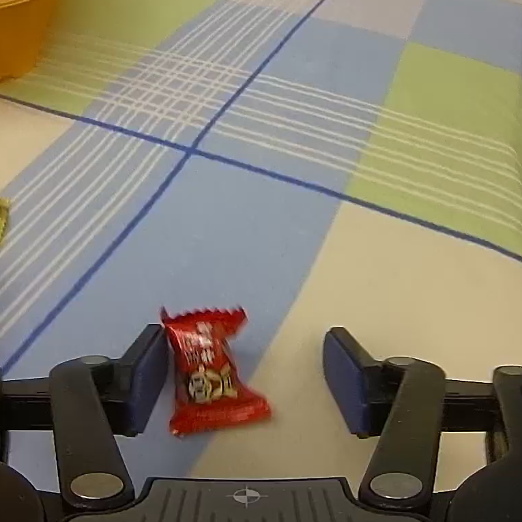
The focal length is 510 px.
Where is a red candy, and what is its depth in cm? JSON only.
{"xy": [210, 376], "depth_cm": 15.0}
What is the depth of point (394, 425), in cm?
7.2
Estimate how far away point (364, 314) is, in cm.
18.0
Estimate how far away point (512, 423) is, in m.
0.067
